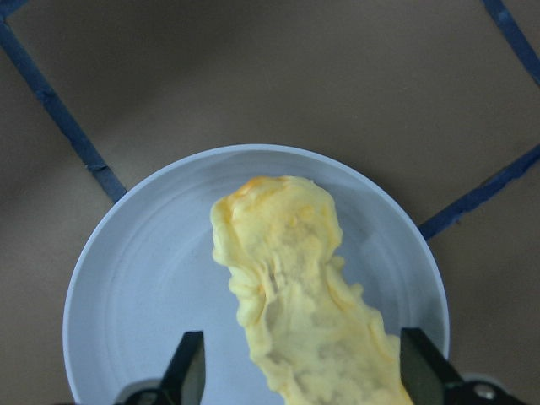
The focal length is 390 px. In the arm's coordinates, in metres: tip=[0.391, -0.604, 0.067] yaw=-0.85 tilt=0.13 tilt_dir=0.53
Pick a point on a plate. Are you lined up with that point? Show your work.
Plate: at (147, 284)
Going straight down, the gripper lands at: (296, 328)
Error right in the picture: about -0.080 m
Error up in the picture: about 0.015 m
Picture right, in the arm's axes = (cos(yaw), sin(yaw)) = (cos(-0.85), sin(-0.85)) = (0.660, -0.751)
Picture up, in the arm's axes = (-sin(yaw), cos(yaw)) = (0.751, 0.660)
Move = error right * picture right + error up * picture up = -0.080 * (0.660, -0.751) + 0.015 * (0.751, 0.660) = (-0.042, 0.070) m
Goal = tip + move = (0.391, -0.604) + (-0.042, 0.070) = (0.349, -0.534) m
Length of the move = sqrt((-0.042)^2 + 0.070^2) = 0.082 m
Lined up (within 0.02 m)? 0.082 >= 0.02, so no
